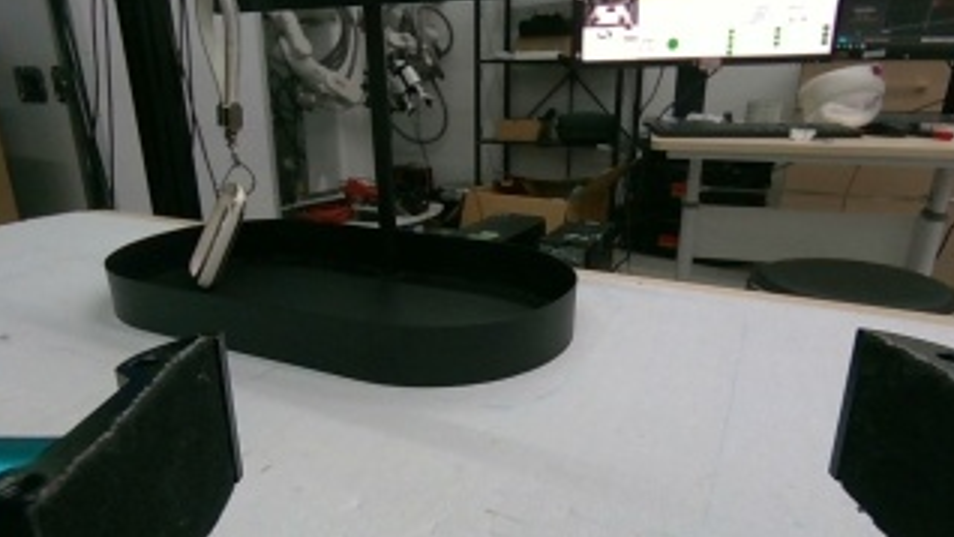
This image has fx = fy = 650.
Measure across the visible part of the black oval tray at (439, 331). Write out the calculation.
Real size ≈ 25.1 cm
Edge pixels: (110, 278), (570, 326)
Size in the image = √((570 − 110)² + (326 − 278)²) = 462 px
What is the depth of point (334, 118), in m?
3.04
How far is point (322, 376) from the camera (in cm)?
30.8
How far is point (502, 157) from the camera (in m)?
3.34
